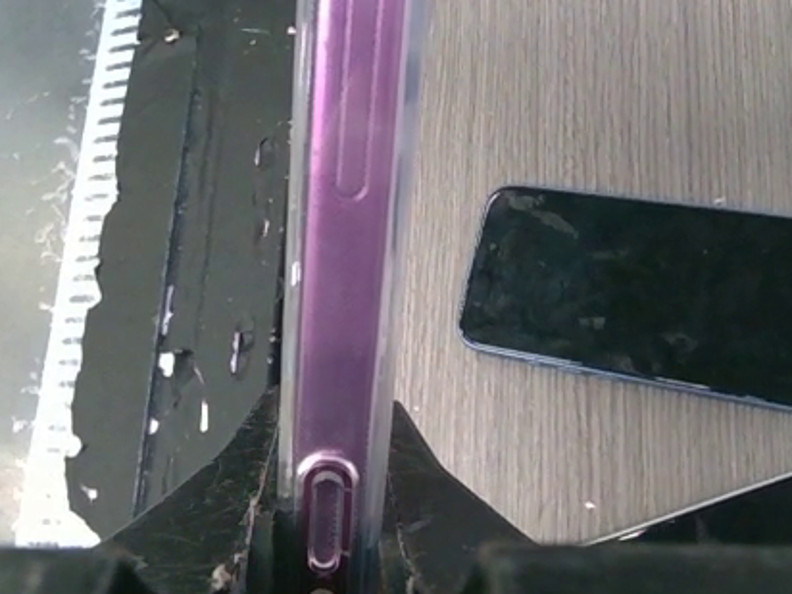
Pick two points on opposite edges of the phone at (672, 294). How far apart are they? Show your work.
Physical size ≈ 7.0 cm
Edges: (658, 384), (687, 206)
Apparent size = √((687 - 658)² + (384 - 206)²) = 180 px
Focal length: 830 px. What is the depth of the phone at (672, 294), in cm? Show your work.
Distance = focal length · physical size / apparent size = 830 · 7.0 / 180 = 32.3 cm
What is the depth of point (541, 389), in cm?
32.6
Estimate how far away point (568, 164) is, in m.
0.35
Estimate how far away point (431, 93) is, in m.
0.38
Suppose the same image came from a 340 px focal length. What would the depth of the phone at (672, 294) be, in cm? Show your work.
Distance = focal length · physical size / apparent size = 340 · 7.0 / 180 = 13.2 cm
